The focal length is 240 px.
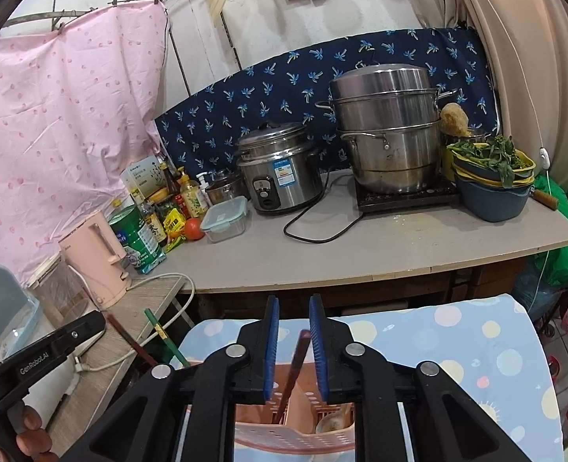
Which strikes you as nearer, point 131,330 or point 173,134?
point 131,330

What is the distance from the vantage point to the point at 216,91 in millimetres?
858

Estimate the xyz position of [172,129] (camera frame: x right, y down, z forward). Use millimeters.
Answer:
(-528, -482, 994)

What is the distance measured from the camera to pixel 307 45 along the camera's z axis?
2.582 feet

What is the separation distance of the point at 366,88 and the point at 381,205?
0.943ft

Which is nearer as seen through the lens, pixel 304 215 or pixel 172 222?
pixel 304 215

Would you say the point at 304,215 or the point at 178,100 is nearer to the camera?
the point at 304,215

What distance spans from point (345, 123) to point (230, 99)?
0.55 meters

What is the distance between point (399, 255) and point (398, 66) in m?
0.42

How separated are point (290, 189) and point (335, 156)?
13.97 inches

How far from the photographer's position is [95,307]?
50.0cm

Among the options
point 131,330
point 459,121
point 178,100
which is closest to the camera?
point 131,330

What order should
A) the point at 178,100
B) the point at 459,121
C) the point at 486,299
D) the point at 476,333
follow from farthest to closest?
1. the point at 178,100
2. the point at 459,121
3. the point at 486,299
4. the point at 476,333

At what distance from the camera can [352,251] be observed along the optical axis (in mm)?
506

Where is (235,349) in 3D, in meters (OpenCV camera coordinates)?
(-0.017, 0.040, 0.076)

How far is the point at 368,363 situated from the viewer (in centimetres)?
6.6

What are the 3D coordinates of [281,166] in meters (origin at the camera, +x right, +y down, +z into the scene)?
(-0.009, -0.185, 0.681)

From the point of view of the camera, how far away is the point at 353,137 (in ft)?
1.79

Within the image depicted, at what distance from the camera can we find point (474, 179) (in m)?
0.41

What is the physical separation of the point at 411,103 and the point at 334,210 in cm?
37.1

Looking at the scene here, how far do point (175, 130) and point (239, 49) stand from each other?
1.562 ft

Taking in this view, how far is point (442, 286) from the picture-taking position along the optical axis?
1.768 feet

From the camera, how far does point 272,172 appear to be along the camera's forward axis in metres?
0.69
